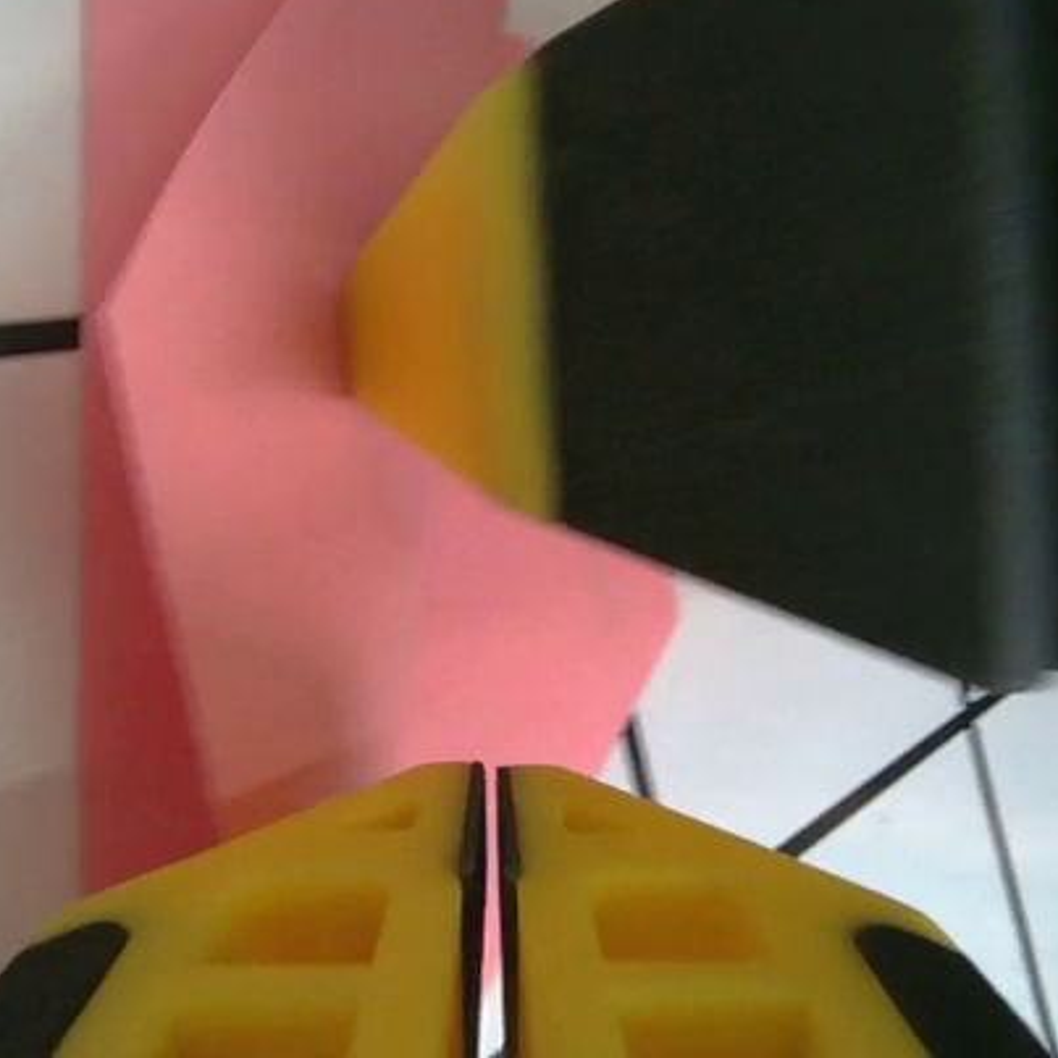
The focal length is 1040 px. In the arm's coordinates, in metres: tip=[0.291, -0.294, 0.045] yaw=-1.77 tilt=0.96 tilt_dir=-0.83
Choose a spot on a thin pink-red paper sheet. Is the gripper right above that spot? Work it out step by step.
Thin pink-red paper sheet: pixel (321, 618)
Where the gripper would land: (290, 789)
Gap right in the image ≈ 0.003 m
Gap up in the image ≈ 0.020 m
Image right, in the arm's axes = (cos(yaw), sin(yaw)) = (cos(-1.77), sin(-1.77)) = (-0.198, -0.980)
Image up, in the arm's axes = (-sin(yaw), cos(yaw)) = (0.980, -0.198)
Move = gap right · image right + gap up · image up = 0.003 · (-0.198, -0.980) + 0.020 · (0.980, -0.198) = (0.019, -0.007) m
Goal = tip + move = (0.291, -0.294) + (0.019, -0.007) = (0.310, -0.301) m
Distance to move = √(0.019² + (-0.007)²) = 0.02025 m
Lined up (within 0.02 m)? 0.02025 ≥ 0.02, so no
